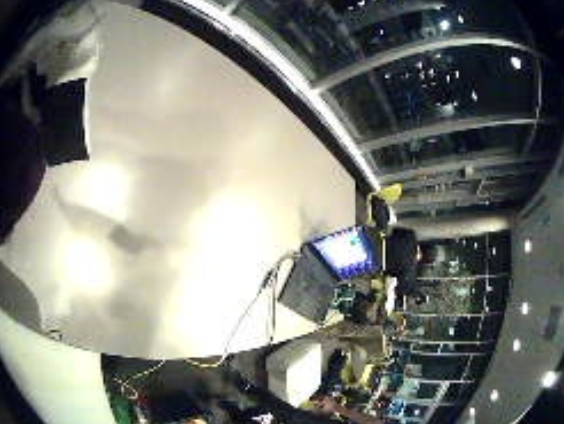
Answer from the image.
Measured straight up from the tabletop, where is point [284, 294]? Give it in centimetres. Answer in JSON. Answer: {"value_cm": 1.5}
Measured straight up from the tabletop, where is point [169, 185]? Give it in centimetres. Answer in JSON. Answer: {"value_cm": 0.0}
